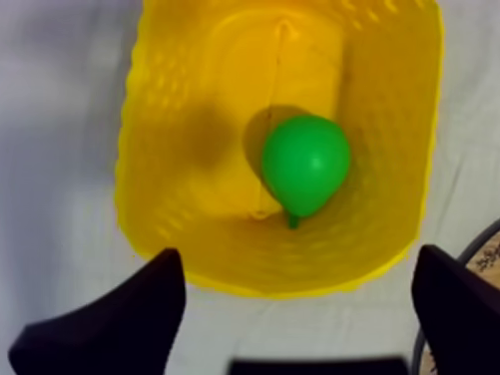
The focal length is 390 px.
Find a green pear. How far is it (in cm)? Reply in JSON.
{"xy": [305, 163], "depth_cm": 26.7}
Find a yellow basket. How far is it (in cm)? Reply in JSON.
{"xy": [258, 279], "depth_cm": 23.1}
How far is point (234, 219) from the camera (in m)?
0.32
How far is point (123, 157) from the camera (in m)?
0.20
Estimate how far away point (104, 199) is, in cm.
31.4
